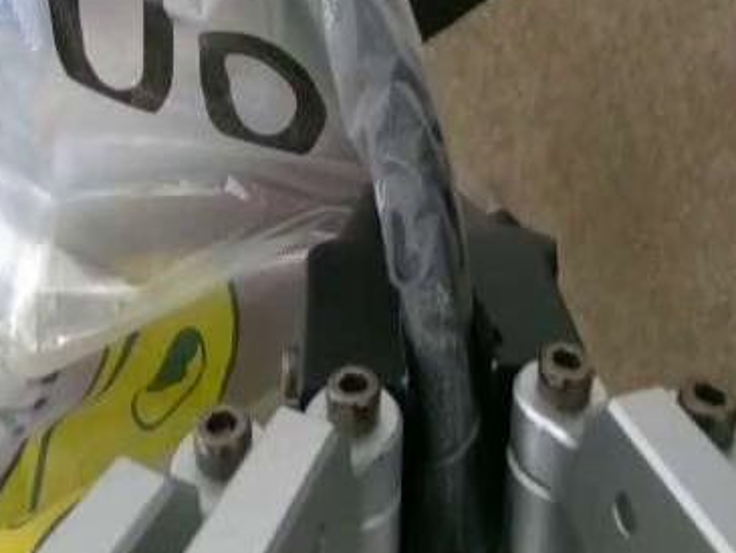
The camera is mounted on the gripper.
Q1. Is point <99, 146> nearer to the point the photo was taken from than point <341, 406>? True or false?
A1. false

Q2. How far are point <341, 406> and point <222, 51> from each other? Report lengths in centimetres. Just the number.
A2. 6.1

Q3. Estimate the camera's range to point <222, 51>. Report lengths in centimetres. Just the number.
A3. 11.9

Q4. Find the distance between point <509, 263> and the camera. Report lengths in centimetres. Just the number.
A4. 10.9

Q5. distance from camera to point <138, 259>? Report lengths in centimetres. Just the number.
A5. 14.3

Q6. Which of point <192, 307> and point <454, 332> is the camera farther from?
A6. point <192, 307>

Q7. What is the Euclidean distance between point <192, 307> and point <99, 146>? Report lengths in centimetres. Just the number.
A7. 3.3

